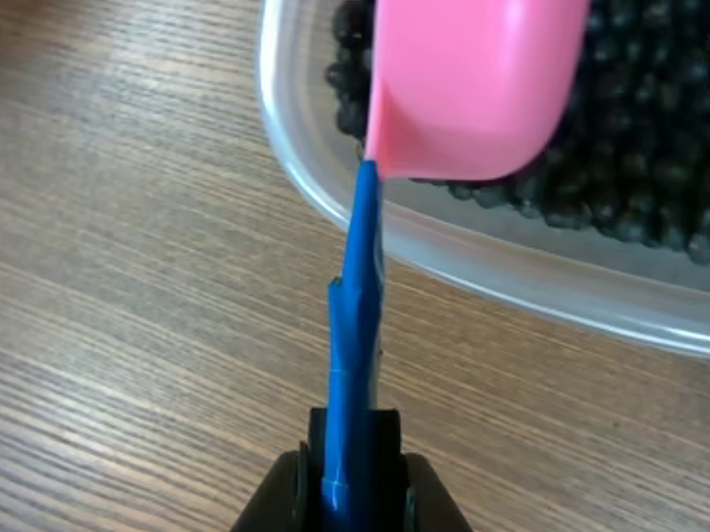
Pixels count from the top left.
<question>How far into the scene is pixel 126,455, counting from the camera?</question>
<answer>25.1 cm</answer>
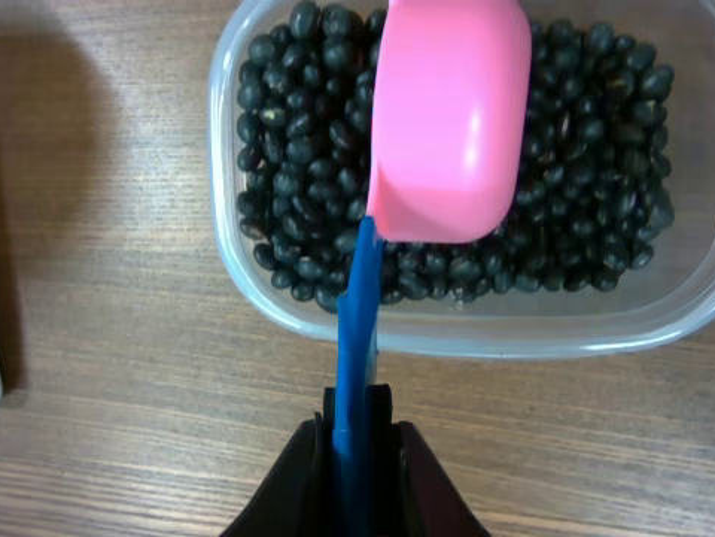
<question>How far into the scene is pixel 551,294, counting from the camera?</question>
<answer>17.0 cm</answer>
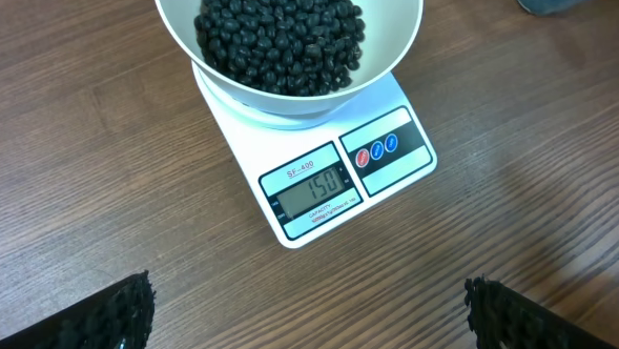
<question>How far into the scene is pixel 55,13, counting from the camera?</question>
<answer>29.2 cm</answer>
